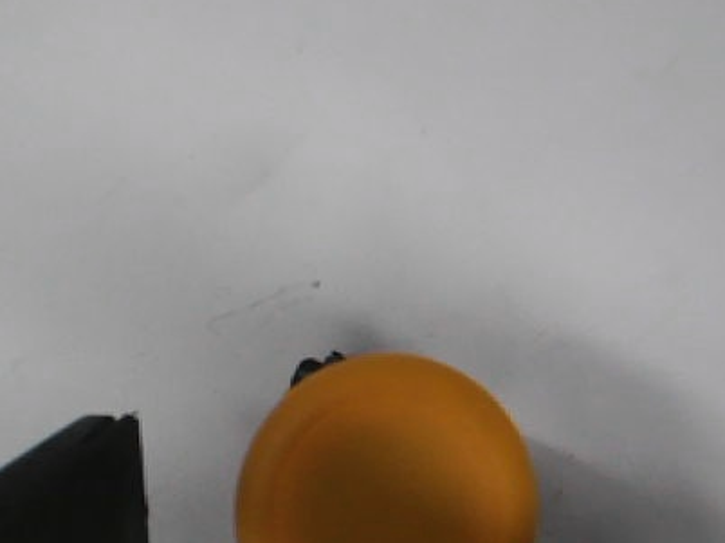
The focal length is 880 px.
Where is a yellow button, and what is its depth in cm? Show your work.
Location: (385, 509)
Opposite edges: (237, 510), (536, 510)
Size in pixels = 536 − 237 = 299 px
Actual size ≈ 4.0 cm
Distance from the camera = focal length × actual size ÷ size in pixels = 880 × 4.0 ÷ 299 = 11.8 cm
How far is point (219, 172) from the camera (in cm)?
19.4
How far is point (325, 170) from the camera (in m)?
0.196
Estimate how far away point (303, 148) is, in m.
0.196
